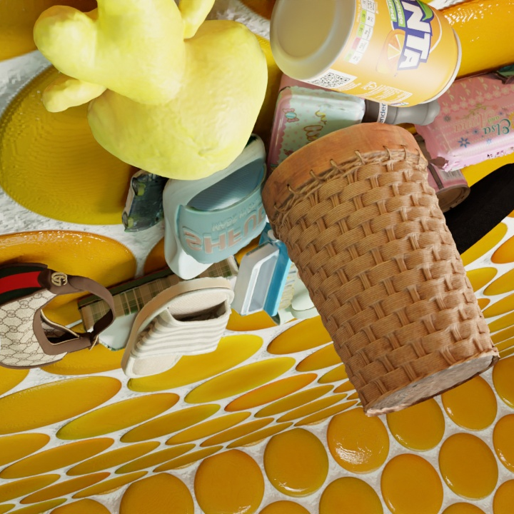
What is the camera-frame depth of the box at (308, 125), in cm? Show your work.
Opposite edges: (273, 121), (362, 121)
Real size parallel to the image plane ≈ 8.5 cm
Size in pixels = 362 - 273 = 89 px
Focal length ≈ 660 px
Distance = focal length · real size / size in pixels = 660 · 8.5 / 89 = 63.0 cm
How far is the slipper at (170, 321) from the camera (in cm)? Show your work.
Opposite edges: (125, 346), (232, 300)
Real size parallel to the image plane ≈ 14.9 cm
Size in pixels = √((232 - 125)² + (346 - 300)²) = 116 px
Distance = focal length · real size / size in pixels = 660 · 14.9 / 116 = 84.8 cm
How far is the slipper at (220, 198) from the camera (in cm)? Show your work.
Opposite edges: (258, 136), (181, 278)
Real size parallel to the image plane ≈ 15.8 cm
Size in pixels = √((258 - 181)² + (278 - 136)²) = 162 px
Distance = focal length · real size / size in pixels = 660 · 15.8 / 162 = 64.4 cm
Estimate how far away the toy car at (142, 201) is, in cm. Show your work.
Opposite edges: (146, 171), (132, 232)
Real size parallel to the image plane ≈ 5.9 cm
Size in pixels = √((146 - 132)² + (232 - 171)²) = 63 px
Distance = focal length · real size / size in pixels = 660 · 5.9 / 63 = 61.8 cm
